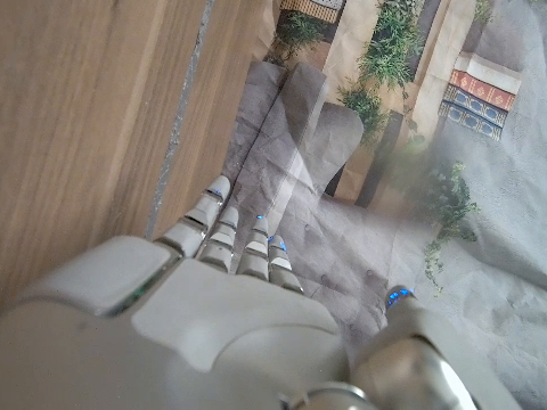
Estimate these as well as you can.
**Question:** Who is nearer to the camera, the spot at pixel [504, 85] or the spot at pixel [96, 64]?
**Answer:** The spot at pixel [96, 64].

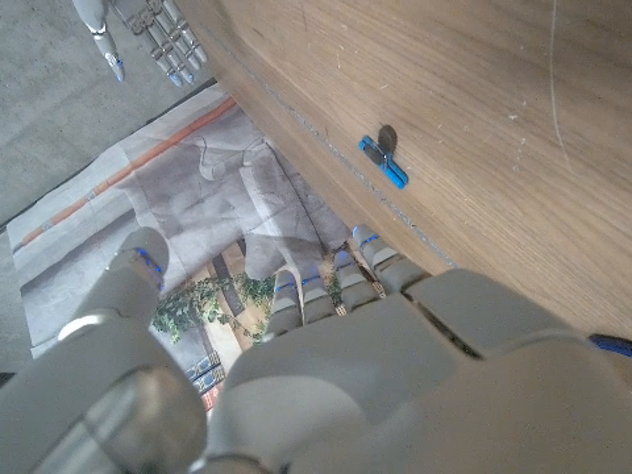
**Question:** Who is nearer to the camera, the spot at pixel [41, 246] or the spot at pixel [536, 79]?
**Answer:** The spot at pixel [536, 79].

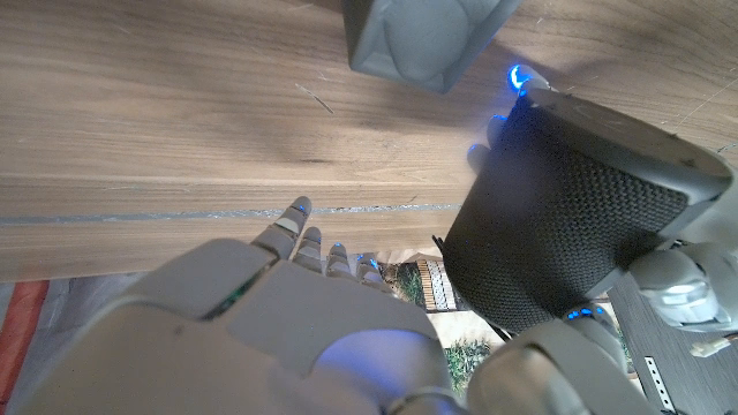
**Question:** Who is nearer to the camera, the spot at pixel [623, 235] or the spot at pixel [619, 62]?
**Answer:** The spot at pixel [623, 235].

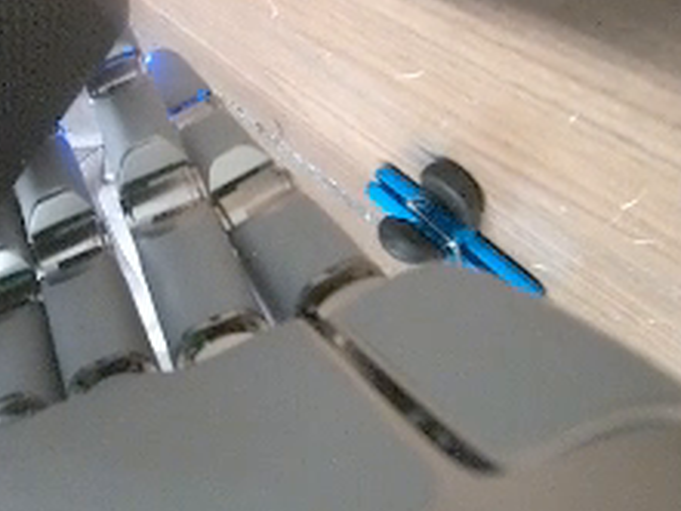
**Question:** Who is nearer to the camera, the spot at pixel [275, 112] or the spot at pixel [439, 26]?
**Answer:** The spot at pixel [439, 26].

